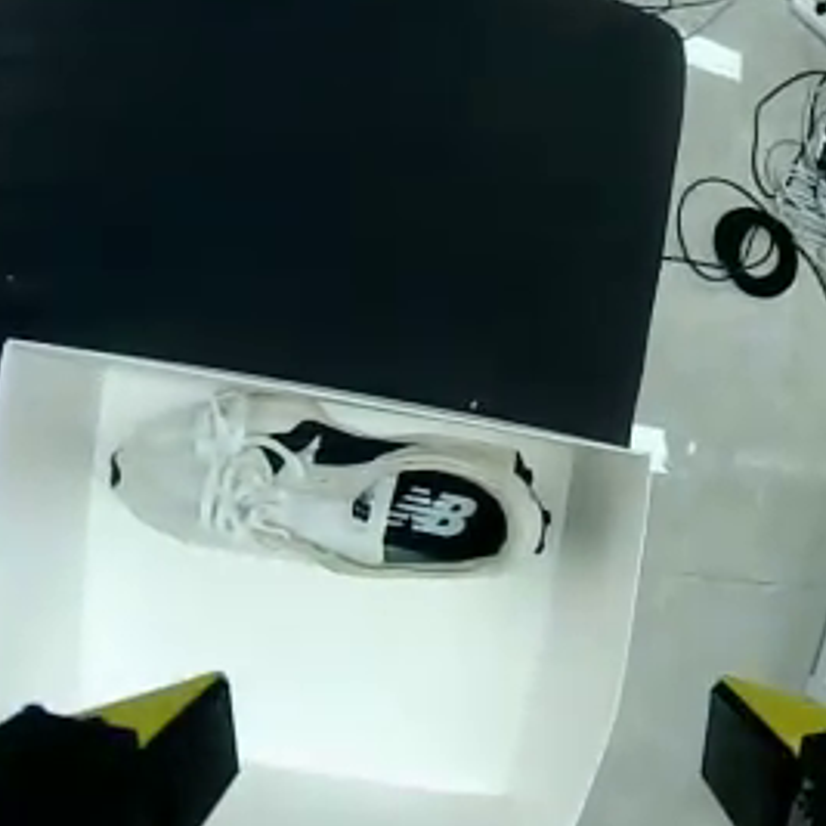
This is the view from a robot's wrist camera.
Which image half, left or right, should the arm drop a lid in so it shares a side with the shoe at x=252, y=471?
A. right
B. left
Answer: B
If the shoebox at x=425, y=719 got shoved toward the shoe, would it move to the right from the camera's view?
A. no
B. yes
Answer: A
